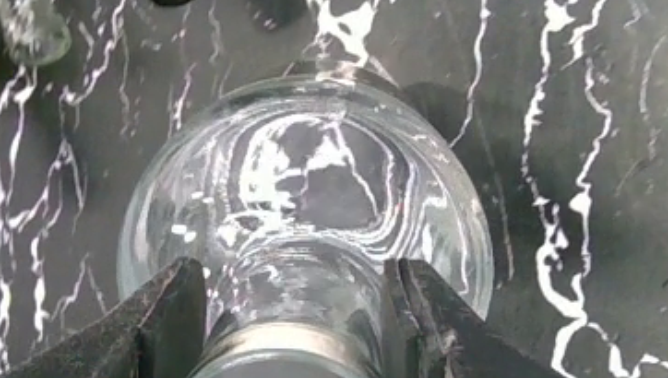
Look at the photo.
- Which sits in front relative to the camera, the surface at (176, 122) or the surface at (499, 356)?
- The surface at (499, 356).
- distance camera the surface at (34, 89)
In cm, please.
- Approximately 46.6 cm.
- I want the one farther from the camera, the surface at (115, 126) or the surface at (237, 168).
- Probably the surface at (115, 126).
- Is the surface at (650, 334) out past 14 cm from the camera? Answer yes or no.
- yes
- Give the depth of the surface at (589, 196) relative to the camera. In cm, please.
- Somewhere near 28.8 cm.
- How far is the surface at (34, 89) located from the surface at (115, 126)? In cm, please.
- Best guess: 7.4 cm.
